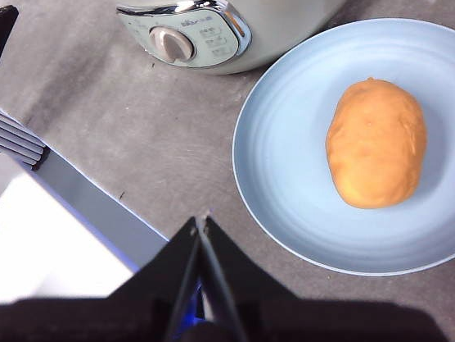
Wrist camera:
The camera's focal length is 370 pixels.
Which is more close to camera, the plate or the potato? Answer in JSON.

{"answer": "potato"}

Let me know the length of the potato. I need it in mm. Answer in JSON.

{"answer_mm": 86}

